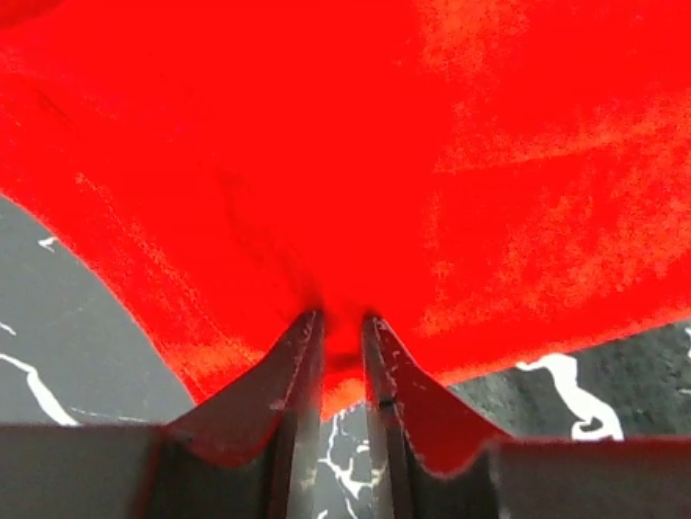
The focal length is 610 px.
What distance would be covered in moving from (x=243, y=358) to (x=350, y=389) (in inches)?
1.20

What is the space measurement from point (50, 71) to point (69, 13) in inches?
0.47

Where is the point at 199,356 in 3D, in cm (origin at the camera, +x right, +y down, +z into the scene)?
(-3.8, 2.6, 16.2)

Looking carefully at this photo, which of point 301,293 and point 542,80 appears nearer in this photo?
point 542,80

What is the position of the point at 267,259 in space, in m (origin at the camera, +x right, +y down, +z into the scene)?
(-0.018, 0.000, 0.144)

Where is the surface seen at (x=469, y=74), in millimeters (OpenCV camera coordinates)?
(23, -34, 112)

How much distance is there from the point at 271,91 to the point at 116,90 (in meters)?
0.031

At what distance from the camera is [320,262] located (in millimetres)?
142

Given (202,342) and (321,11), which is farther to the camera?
(202,342)

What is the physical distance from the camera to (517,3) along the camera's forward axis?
4.11 inches

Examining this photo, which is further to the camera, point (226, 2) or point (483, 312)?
point (483, 312)

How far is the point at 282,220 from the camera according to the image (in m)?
0.137

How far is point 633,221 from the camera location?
12.8cm

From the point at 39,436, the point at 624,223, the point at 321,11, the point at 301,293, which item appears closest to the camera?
the point at 39,436

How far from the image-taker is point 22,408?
187mm

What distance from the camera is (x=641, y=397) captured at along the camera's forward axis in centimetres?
15.9

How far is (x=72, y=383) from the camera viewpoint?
0.580ft

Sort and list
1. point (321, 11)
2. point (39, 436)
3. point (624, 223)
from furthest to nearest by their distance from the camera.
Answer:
point (624, 223), point (321, 11), point (39, 436)

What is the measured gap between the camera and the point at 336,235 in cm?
13.7

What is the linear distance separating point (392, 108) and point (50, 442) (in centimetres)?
9.6

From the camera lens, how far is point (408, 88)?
11.5 centimetres

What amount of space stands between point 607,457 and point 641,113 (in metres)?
0.097

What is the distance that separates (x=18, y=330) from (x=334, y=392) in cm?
8.8
